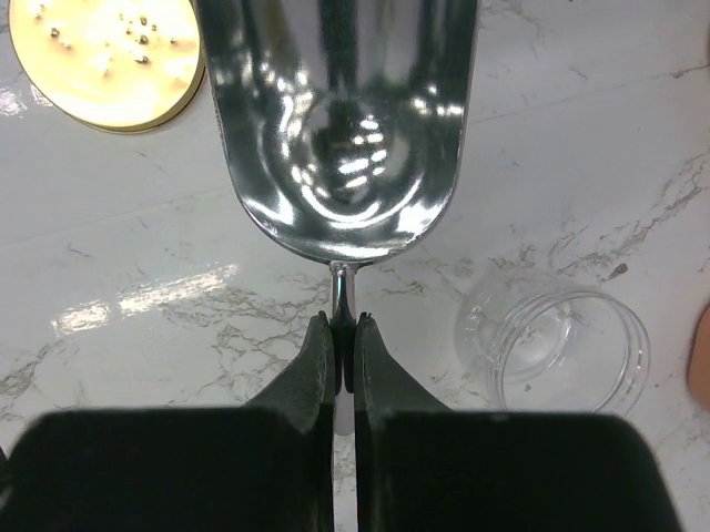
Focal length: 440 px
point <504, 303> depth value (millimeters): 270
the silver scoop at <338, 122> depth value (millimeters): 111
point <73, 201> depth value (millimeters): 220
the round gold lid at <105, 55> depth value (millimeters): 199
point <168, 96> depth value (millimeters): 207
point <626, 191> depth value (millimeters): 267
